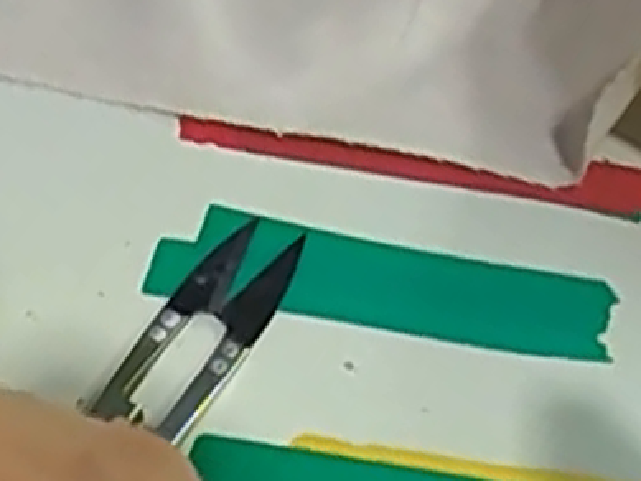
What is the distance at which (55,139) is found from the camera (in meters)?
0.31

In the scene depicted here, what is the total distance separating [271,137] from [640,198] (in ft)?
0.32

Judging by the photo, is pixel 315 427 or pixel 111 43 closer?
pixel 315 427

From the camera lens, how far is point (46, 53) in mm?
322

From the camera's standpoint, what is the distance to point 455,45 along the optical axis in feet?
1.10

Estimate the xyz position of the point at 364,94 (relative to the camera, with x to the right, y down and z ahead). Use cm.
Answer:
(1.2, -3.9, 31.9)

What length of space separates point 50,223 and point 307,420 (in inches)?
3.30

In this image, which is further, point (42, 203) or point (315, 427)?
point (42, 203)

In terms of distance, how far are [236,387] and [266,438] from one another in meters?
0.01

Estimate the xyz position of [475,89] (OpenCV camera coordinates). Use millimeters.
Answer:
(43, -42, 328)

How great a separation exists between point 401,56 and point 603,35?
0.179 feet

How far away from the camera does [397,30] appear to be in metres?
0.34

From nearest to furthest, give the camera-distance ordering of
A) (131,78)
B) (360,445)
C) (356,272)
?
(360,445) < (356,272) < (131,78)

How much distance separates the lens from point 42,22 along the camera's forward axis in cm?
33.0

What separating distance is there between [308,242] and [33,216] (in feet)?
0.23

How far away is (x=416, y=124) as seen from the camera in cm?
31.3

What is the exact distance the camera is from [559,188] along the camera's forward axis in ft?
1.01

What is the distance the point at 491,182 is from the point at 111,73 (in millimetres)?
107

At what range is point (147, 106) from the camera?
314 millimetres

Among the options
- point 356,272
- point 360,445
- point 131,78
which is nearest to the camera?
point 360,445

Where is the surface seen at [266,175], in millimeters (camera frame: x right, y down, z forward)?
(-14, -17, 304)

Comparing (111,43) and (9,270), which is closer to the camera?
(9,270)

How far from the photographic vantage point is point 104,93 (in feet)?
1.04
